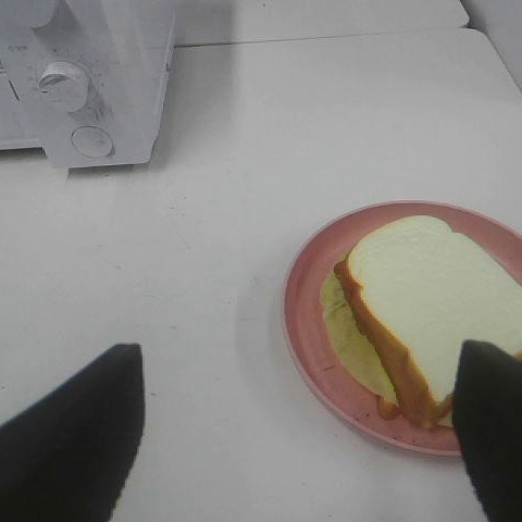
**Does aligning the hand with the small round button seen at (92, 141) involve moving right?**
no

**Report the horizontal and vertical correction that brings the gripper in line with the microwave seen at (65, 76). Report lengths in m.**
left by 0.176m, up by 0.039m

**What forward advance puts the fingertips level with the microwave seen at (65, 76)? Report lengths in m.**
approximately 0.351m

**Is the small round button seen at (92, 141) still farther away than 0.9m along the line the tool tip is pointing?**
no

